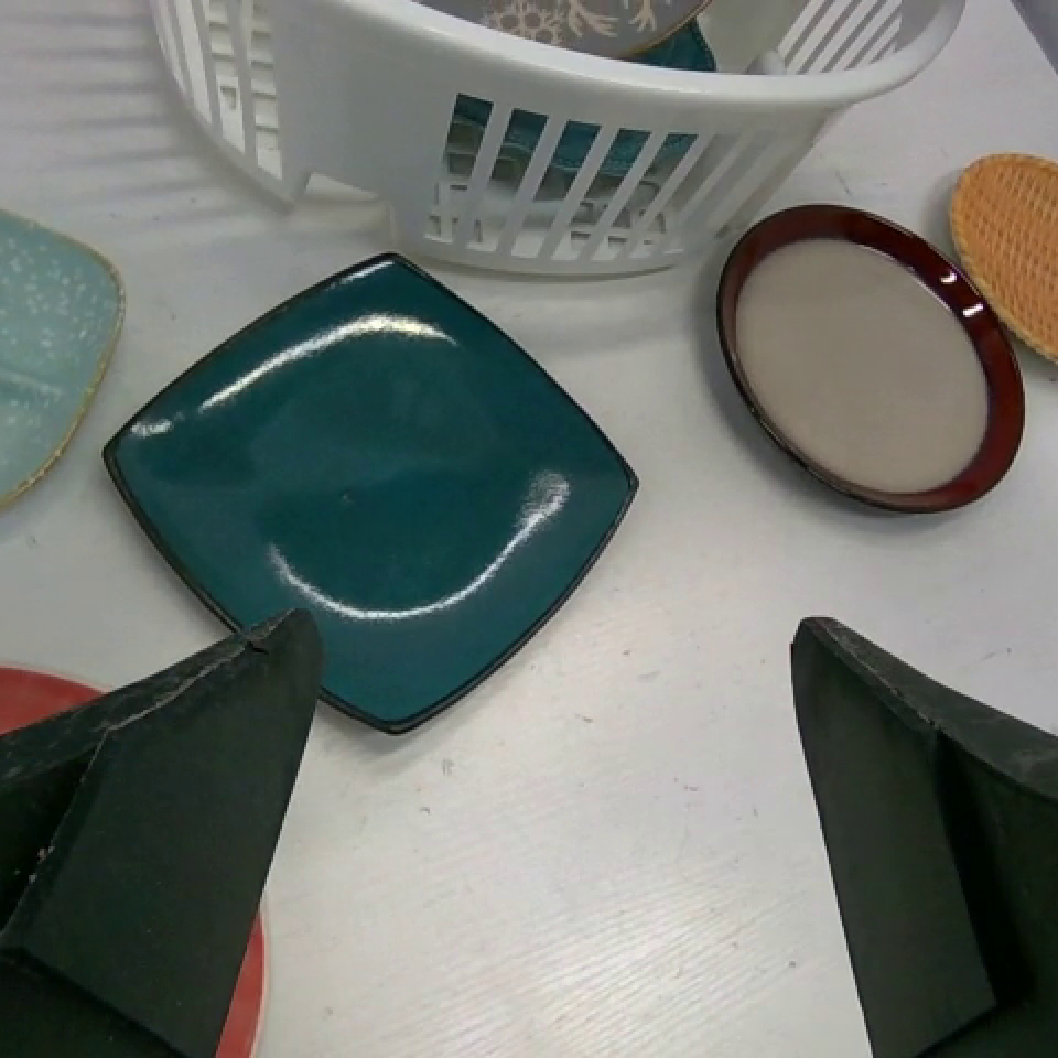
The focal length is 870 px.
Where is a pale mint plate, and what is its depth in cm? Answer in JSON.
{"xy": [9, 309], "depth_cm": 36.1}
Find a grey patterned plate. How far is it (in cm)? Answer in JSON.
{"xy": [607, 38], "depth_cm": 39.6}
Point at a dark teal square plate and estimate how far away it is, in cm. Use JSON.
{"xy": [371, 468], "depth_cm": 38.0}
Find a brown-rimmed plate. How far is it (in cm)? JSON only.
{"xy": [847, 225], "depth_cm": 53.3}
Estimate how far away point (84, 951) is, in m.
0.083
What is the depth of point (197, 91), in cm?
40.3
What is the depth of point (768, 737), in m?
0.411
